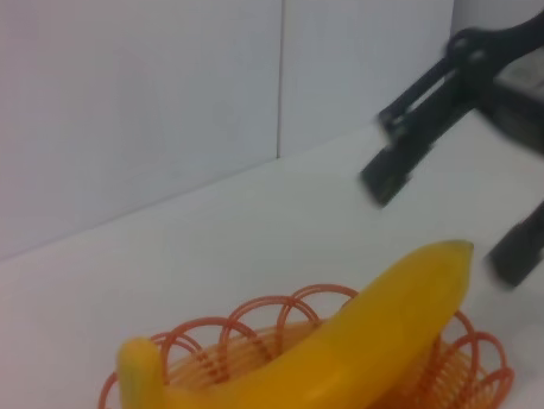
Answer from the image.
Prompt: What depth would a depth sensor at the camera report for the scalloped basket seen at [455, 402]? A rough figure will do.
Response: 31 cm

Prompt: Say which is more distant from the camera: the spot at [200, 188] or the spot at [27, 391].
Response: The spot at [200, 188]

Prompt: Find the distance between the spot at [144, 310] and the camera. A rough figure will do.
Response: 42 cm

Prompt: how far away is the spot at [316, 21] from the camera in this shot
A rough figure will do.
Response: 68 cm

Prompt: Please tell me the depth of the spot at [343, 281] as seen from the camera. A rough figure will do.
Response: 47 cm

